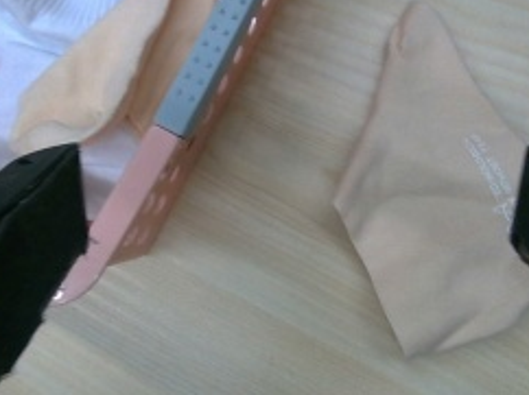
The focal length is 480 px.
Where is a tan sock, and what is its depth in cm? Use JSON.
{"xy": [425, 199], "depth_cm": 21.3}
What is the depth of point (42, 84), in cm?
21.8
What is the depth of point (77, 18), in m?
0.227
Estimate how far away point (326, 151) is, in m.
0.223
